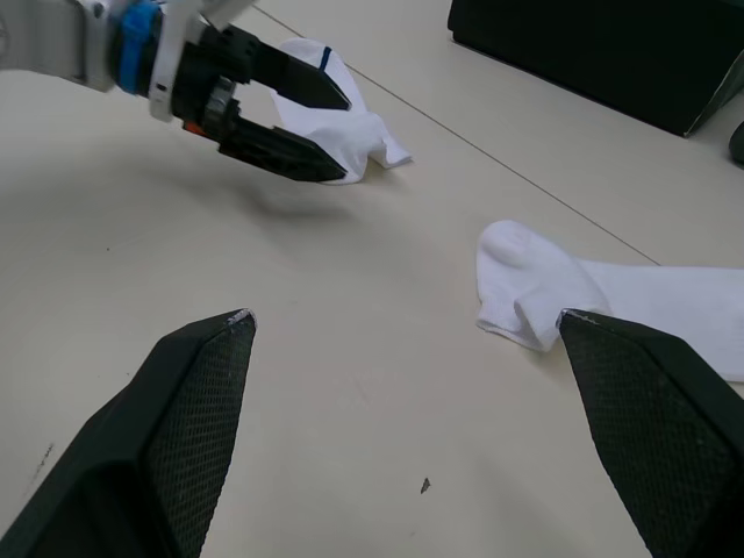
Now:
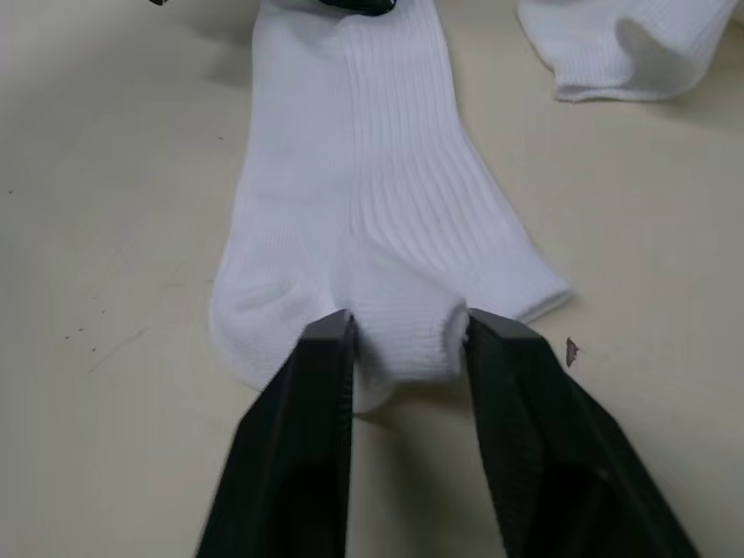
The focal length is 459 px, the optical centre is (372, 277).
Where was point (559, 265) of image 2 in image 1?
[437, 433]
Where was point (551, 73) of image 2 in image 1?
[480, 306]
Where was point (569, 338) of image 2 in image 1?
[426, 478]
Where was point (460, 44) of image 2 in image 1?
[433, 264]
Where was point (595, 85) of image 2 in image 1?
[499, 326]
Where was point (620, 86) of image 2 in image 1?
[513, 332]
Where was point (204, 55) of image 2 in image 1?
[268, 202]
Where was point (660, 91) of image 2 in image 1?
[532, 344]
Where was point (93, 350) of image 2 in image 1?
hidden
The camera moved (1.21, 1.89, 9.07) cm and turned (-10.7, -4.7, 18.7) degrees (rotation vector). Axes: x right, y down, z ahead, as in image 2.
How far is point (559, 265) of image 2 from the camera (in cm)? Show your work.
Match in image 1: (437, 433)
Lens distortion: small
Corrected for the turn = (437, 433) rotated by (10.7, 4.7, -18.7) degrees = (504, 311)
Disparity in x = 504 - 559 = -55 px
Pixels from centre = 504 - 372 = 132 px
Depth = (focal length × move right - pixels from centre × move ahead) / disparity = (459 × 1.21 - 132 × 9.07) / (-55) = (555.39 - 1197.24) / (-55) = -641.85 / (-55) = 11.7 cm
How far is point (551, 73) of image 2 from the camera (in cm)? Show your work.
Match in image 1: (480, 306)
Lens distortion: small
Corrected for the turn = (480, 306) rotated by (10.7, 4.7, -18.7) degrees = (511, 177)
Disparity in y = 177 - 73 = 104 px
Pixels from centre = 177 - 277 = -100 px
Depth = (focal length × move down - pixels from centre × move ahead) / disparity = (459 × 1.89 - (-100) × 9.07) / 104 = (867.51 - (-907)) / 104 = 1774.51 / 104 = 17.1 cm
